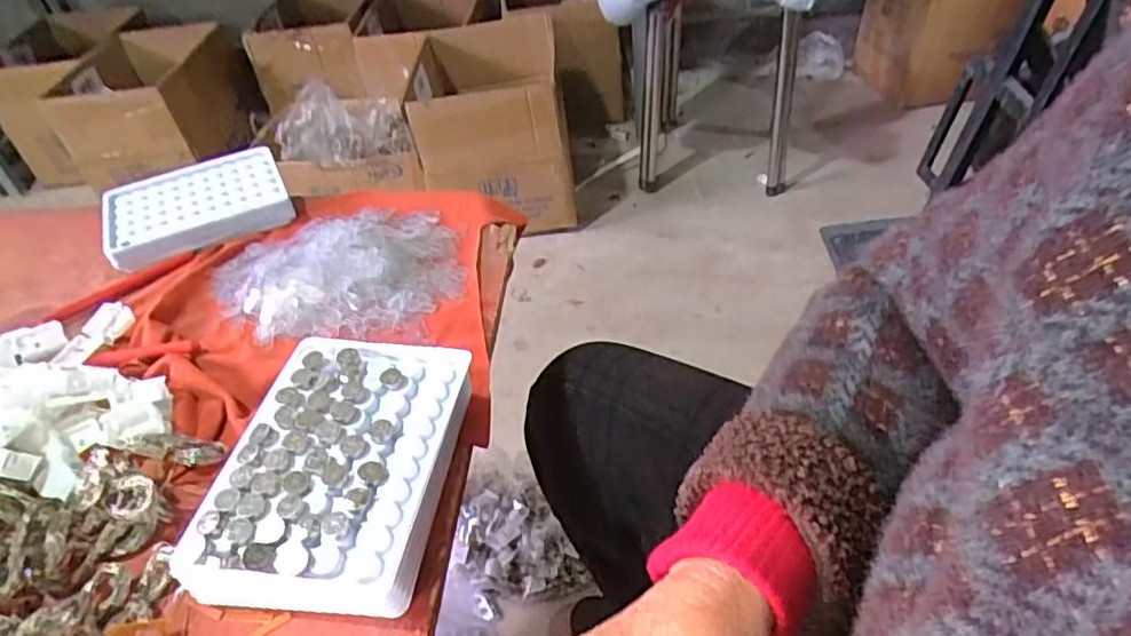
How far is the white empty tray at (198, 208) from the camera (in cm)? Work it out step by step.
Endpoints: (101, 239), (285, 182)
Actual span: about 15.3 cm
Apparent span = sqrt((285 - 101)^2 + (239 - 182)^2) = 193 px
Focal length: about 680 px
Depth = focal length * actual span / apparent span = 680 * 15.3 / 193 = 53.9 cm
